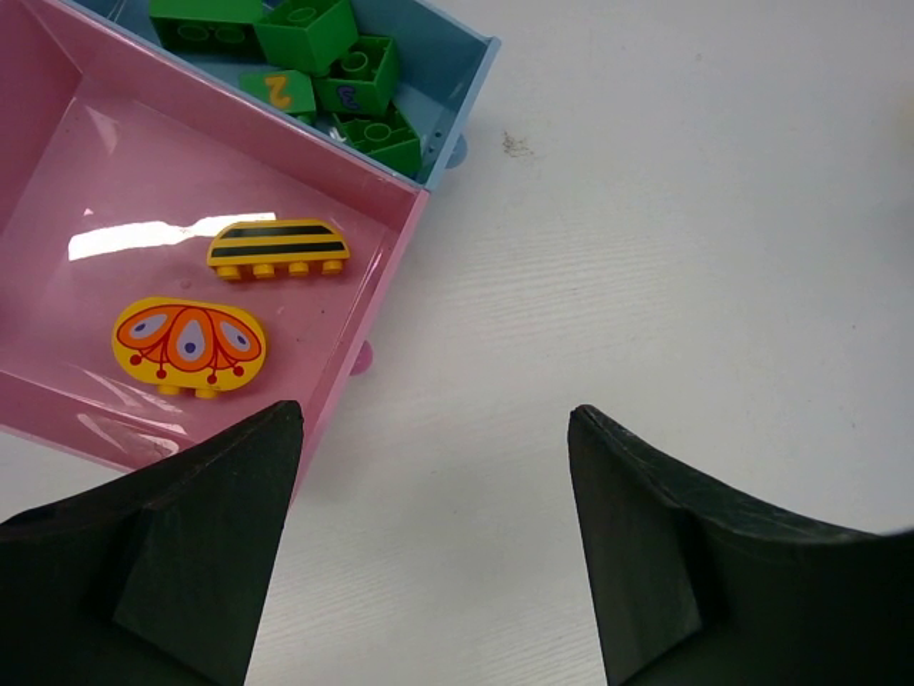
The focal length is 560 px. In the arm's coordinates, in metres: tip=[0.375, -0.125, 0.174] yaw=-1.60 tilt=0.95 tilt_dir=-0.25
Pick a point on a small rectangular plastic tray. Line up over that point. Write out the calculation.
Small rectangular plastic tray: at (132, 157)
Spot straight below the gripper: (359, 392)
Offset right in the picture ≈ -0.110 m
Offset up in the picture ≈ 0.113 m
Picture right, in the arm's axes = (cos(yaw), sin(yaw)) = (cos(-1.60), sin(-1.60)) = (-0.029, -1.000)
Picture up, in the arm's axes = (-sin(yaw), cos(yaw)) = (1.000, -0.029)
Move = offset right × picture right + offset up × picture up = -0.110 × (-0.029, -1.000) + 0.113 × (1.000, -0.029) = (0.116, 0.107) m
Target = tip + move = (0.375, -0.125) + (0.116, 0.107) = (0.491, -0.018) m
Length of the move = √(0.116² + 0.107²) = 0.158 m
Lined up to begin with (within 0.02 m)? 0.158 ≥ 0.02, so no
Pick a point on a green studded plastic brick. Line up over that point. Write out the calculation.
Green studded plastic brick: at (306, 35)
Spot straight below the gripper: (359, 392)
Offset right in the picture ≈ -0.031 m
Offset up in the picture ≈ 0.152 m
Picture right, in the arm's axes = (cos(yaw), sin(yaw)) = (cos(-1.60), sin(-1.60)) = (-0.029, -1.000)
Picture up, in the arm's axes = (-sin(yaw), cos(yaw)) = (1.000, -0.029)
Move = offset right × picture right + offset up × picture up = -0.031 × (-0.029, -1.000) + 0.152 × (1.000, -0.029) = (0.153, 0.027) m
Target = tip + move = (0.375, -0.125) + (0.153, 0.027) = (0.528, -0.098) m
Length of the move = √(0.153² + 0.027²) = 0.155 m
Lined up to begin with (within 0.02 m)? 0.155 ≥ 0.02, so no
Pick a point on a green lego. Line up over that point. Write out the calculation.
Green lego: at (189, 25)
Spot straight below the gripper: (359, 392)
Offset right in the picture ≈ -0.081 m
Offset up in the picture ≈ 0.164 m
Picture right, in the arm's axes = (cos(yaw), sin(yaw)) = (cos(-1.60), sin(-1.60)) = (-0.029, -1.000)
Picture up, in the arm's axes = (-sin(yaw), cos(yaw)) = (1.000, -0.029)
Move = offset right × picture right + offset up × picture up = -0.081 × (-0.029, -1.000) + 0.164 × (1.000, -0.029) = (0.166, 0.076) m
Target = tip + move = (0.375, -0.125) + (0.166, 0.076) = (0.541, -0.049) m
Length of the move = √(0.166² + 0.076²) = 0.183 m
Lined up to begin with (within 0.02 m)? 0.183 ≥ 0.02, so no
